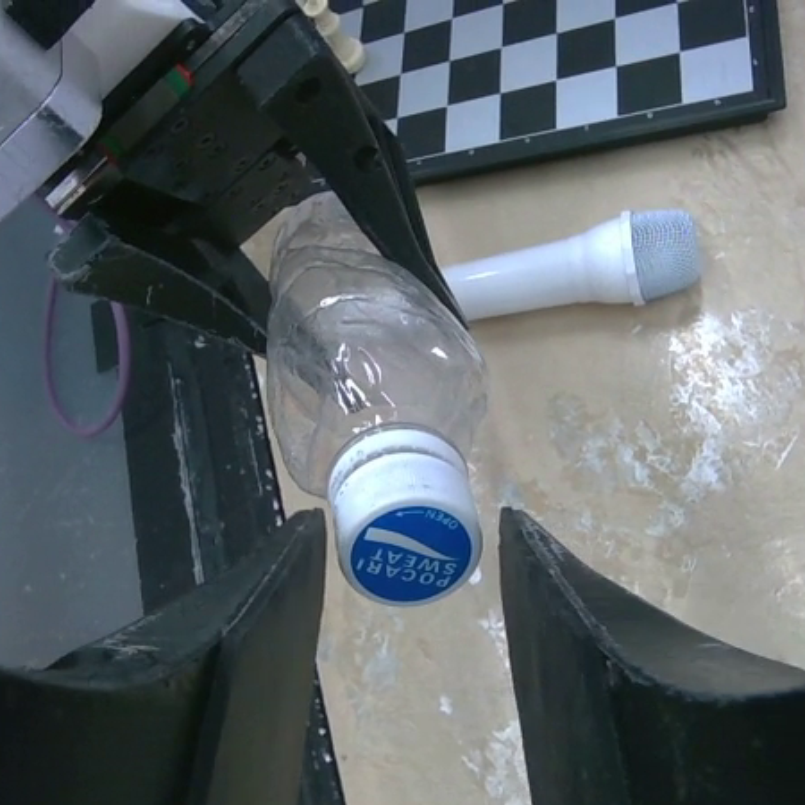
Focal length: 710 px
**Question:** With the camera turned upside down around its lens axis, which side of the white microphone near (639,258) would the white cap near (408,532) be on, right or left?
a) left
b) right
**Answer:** b) right

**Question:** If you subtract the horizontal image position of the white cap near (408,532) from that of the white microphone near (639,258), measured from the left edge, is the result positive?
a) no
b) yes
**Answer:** b) yes

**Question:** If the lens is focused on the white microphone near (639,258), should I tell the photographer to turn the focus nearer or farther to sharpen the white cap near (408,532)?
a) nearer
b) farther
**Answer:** a) nearer

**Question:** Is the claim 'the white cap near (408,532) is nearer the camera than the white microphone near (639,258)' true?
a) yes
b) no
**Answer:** a) yes

